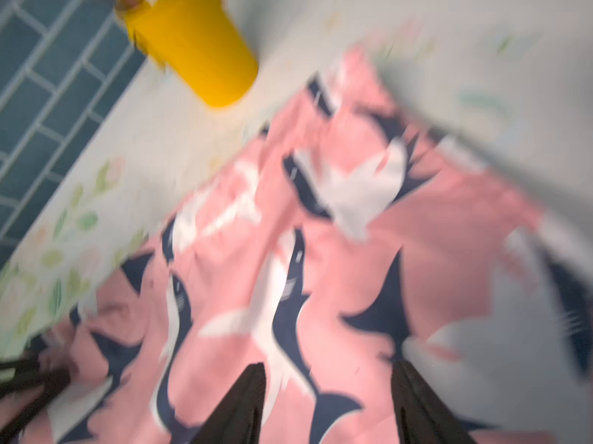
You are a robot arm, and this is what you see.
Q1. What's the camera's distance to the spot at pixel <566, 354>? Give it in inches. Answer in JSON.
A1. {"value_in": 4.6}

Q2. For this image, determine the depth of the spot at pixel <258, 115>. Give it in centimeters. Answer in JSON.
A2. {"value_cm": 32.9}

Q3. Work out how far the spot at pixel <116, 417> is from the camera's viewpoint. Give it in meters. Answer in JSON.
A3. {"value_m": 0.213}

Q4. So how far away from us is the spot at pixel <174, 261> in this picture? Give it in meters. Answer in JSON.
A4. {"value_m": 0.254}

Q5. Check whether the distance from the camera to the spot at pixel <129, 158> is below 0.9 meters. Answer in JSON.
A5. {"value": true}

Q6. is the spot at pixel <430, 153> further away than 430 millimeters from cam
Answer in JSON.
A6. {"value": false}

